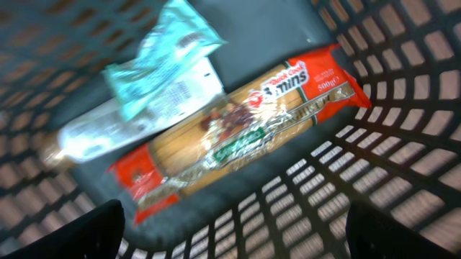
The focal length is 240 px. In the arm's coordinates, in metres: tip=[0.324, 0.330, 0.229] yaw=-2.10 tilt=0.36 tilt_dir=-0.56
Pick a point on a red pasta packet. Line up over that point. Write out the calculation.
Red pasta packet: pixel (238, 137)
Spot straight below the gripper: (228, 146)
Gap right in the image ≈ 0.010 m
Gap up in the image ≈ 0.011 m
Image right, in the arm's axes = (cos(yaw), sin(yaw)) = (cos(-2.10), sin(-2.10)) = (-0.505, -0.863)
Image up, in the arm's axes = (-sin(yaw), cos(yaw)) = (0.863, -0.505)
Move = gap right × image right + gap up × image up = 0.010 × (-0.505, -0.863) + 0.011 × (0.863, -0.505) = (0.004, -0.014) m
New position = tip + move = (0.324, 0.330) + (0.004, -0.014) = (0.328, 0.316) m
Length of the move = √(0.004² + (-0.014)²) = 0.015 m
Lined up to begin with (within 0.02 m)? 0.015 < 0.02, so yes
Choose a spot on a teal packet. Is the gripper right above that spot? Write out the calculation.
Teal packet: pixel (166, 61)
Spot straight below the gripper: (228, 146)
Gap right in the image ≈ -0.066 m
Gap up in the image ≈ 0.090 m
Image right, in the arm's axes = (cos(yaw), sin(yaw)) = (cos(-2.10), sin(-2.10)) = (-0.505, -0.863)
Image up, in the arm's axes = (-sin(yaw), cos(yaw)) = (0.863, -0.505)
Move = gap right × image right + gap up × image up = -0.066 × (-0.505, -0.863) + 0.090 × (0.863, -0.505) = (0.111, 0.012) m
New position = tip + move = (0.324, 0.330) + (0.111, 0.012) = (0.435, 0.342) m
Length of the move = √(0.111² + 0.012²) = 0.112 m
Lined up (within 0.02 m)? 0.112 ≥ 0.02, so no
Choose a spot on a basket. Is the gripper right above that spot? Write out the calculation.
Basket: pixel (403, 165)
Spot straight below the gripper: (228, 146)
Gap right in the image ≈ 0.131 m
Gap up in the image ≈ 0.001 m
Image right, in the arm's axes = (cos(yaw), sin(yaw)) = (cos(-2.10), sin(-2.10)) = (-0.505, -0.863)
Image up, in the arm's axes = (-sin(yaw), cos(yaw)) = (0.863, -0.505)
Move = gap right × image right + gap up × image up = 0.131 × (-0.505, -0.863) + 0.001 × (0.863, -0.505) = (-0.065, -0.114) m
New position = tip + move = (0.324, 0.330) + (-0.065, -0.114) = (0.259, 0.216) m
Length of the move = √((-0.065)² + (-0.114)²) = 0.131 m
Lined up (within 0.02 m)? 0.131 ≥ 0.02, so no
